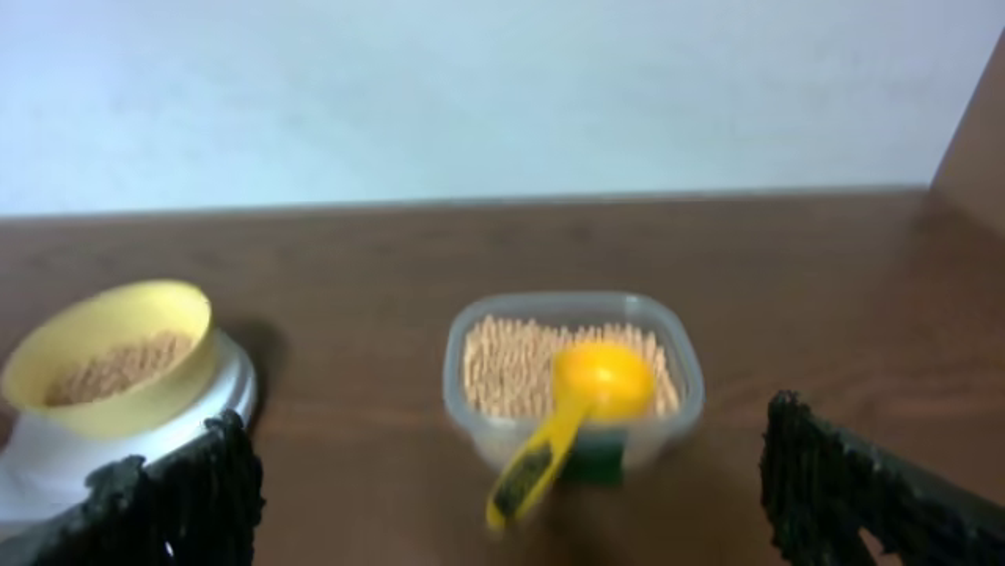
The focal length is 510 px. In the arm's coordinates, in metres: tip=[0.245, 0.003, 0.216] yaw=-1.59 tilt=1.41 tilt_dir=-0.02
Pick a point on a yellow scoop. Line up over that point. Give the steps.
Yellow scoop: at (605, 387)
Spot straight below the gripper: below the image
Offset right in the image: about 0.061 m
Offset up in the image: about 0.167 m
Image right, in the arm's axes = (cos(yaw), sin(yaw)) = (cos(-1.59), sin(-1.59)) = (-0.019, -1.000)
Image up, in the arm's axes = (-sin(yaw), cos(yaw)) = (1.000, -0.019)
Move = offset right * image right + offset up * image up = 0.061 * (-0.019, -1.000) + 0.167 * (1.000, -0.019) = (0.166, -0.064) m
New position = tip + move = (0.245, 0.003) + (0.166, -0.064) = (0.411, -0.061) m
Distance to move = sqrt(0.166^2 + (-0.064)^2) = 0.178 m
Lined up already (within 0.02 m)? 0.178 >= 0.02, so no
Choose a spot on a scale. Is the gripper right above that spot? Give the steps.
Scale: at (51, 456)
Spot straight below the gripper: below the image
Offset right in the image: about -0.289 m
Offset up in the image: about 0.142 m
Image right, in the arm's axes = (cos(yaw), sin(yaw)) = (cos(-1.59), sin(-1.59)) = (-0.019, -1.000)
Image up, in the arm's axes = (-sin(yaw), cos(yaw)) = (1.000, -0.019)
Move = offset right * image right + offset up * image up = -0.289 * (-0.019, -1.000) + 0.142 * (1.000, -0.019) = (0.147, 0.286) m
New position = tip + move = (0.245, 0.003) + (0.147, 0.286) = (0.392, 0.289) m
Distance to move = sqrt(0.147^2 + 0.286^2) = 0.322 m
Lined up (within 0.02 m)? 0.322 >= 0.02, so no
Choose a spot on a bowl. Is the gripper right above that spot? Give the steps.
Bowl: at (142, 308)
Spot straight below the gripper: below the image
Offset right in the image: about -0.273 m
Offset up in the image: about 0.243 m
Image right, in the arm's axes = (cos(yaw), sin(yaw)) = (cos(-1.59), sin(-1.59)) = (-0.019, -1.000)
Image up, in the arm's axes = (-sin(yaw), cos(yaw)) = (1.000, -0.019)
Move = offset right * image right + offset up * image up = -0.273 * (-0.019, -1.000) + 0.243 * (1.000, -0.019) = (0.248, 0.268) m
New position = tip + move = (0.245, 0.003) + (0.248, 0.268) = (0.493, 0.271) m
Distance to move = sqrt(0.248^2 + 0.268^2) = 0.365 m
Lined up (within 0.02 m)? 0.365 >= 0.02, so no
